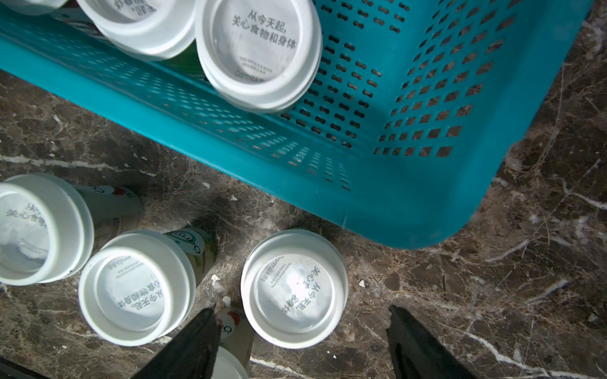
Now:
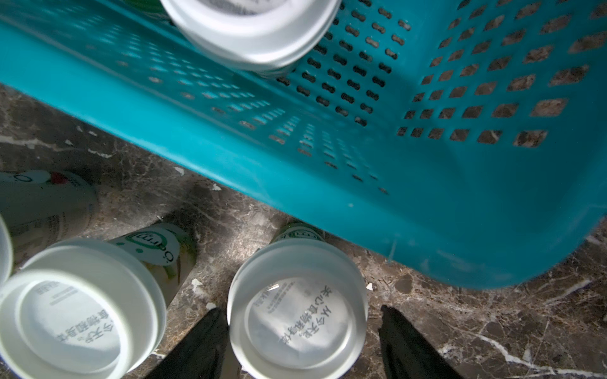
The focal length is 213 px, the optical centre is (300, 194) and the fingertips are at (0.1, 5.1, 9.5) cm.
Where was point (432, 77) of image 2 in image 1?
[397, 110]
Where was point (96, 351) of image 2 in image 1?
[143, 316]
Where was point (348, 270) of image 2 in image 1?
[330, 252]
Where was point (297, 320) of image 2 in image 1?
[293, 293]
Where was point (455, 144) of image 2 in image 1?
[407, 158]
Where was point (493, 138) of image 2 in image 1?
[428, 152]
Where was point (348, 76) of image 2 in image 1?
[335, 111]
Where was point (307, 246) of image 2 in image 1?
[300, 234]
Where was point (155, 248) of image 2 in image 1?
[187, 242]
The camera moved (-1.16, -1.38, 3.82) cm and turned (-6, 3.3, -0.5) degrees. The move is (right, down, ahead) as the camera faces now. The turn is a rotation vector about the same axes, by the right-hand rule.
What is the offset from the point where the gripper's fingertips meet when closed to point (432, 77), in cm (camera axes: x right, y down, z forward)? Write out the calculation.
Match in image 1: (397, 110)
Lens distortion: small
Without the rotation = (397, 110) rotated by (6, -3.3, 0.5) degrees = (388, 86)
Disparity in x = 388 - 432 = -44 px
Pixels from centre = 388 - 300 = 88 px
Depth = (focal length · move right - pixels from centre · move ahead) / disparity = (213 · (-1.16) - 88 · 3.82) / (-44) = (-247.08 - 336.16) / (-44) = -583.24 / (-44) = 13.3 cm
Right of the camera ≈ 8.3 cm
Down from the camera ≈ -6.9 cm
Offset = (right, down, depth) - fingertips = (8.3, -6.9, 13.3) - (0.1, 5.1, 9.5) = (8.2, -12.0, 3.8) cm
If I closed now, would that point be between the fingertips? no
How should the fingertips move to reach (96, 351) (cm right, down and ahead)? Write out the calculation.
Match in image 1: (143, 316)
Lens distortion: small
Without the rotation = (143, 316) rotated by (6, -3.3, 0.5) degrees = (131, 291)
Disparity in y = 291 - 351 = -60 px
Pixels from centre = 291 - 194 = 97 px
Depth = (focal length · move down - pixels from centre · move ahead) / disparity = (213 · (-1.38) - 97 · 3.82) / (-60) = (-293.94 - 370.54) / (-60) = -664.48 / (-60) = 11.1 cm
Right of the camera ≈ -10.7 cm
Down from the camera ≈ 7.7 cm
Offset = (right, down, depth) - fingertips = (-10.7, 7.7, 11.1) - (0.1, 5.1, 9.5) = (-10.8, 2.6, 1.6) cm
If I closed now, would that point be between the fingertips? no
